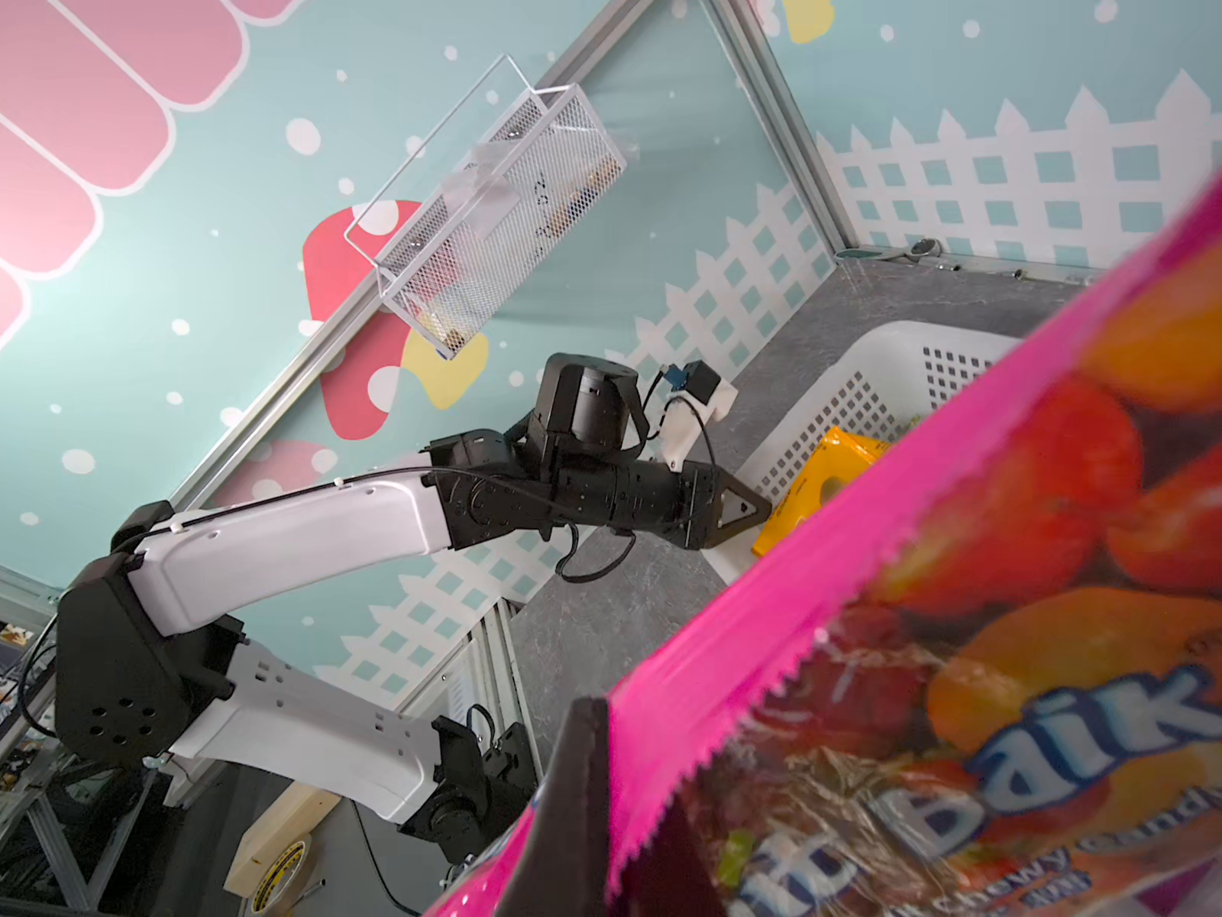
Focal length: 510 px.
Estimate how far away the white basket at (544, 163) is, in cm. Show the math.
Real span ≈ 24.3 cm
Edge pixels: (400, 314), (596, 115)
Span in the image = sqrt((596 - 400)^2 + (314 - 115)^2) = 279 px
Depth = focal length * real span / span in the image = 510 * 24.3 / 279 = 44.4 cm
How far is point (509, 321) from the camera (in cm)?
65.9
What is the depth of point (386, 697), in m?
0.796
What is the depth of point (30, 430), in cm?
53.4
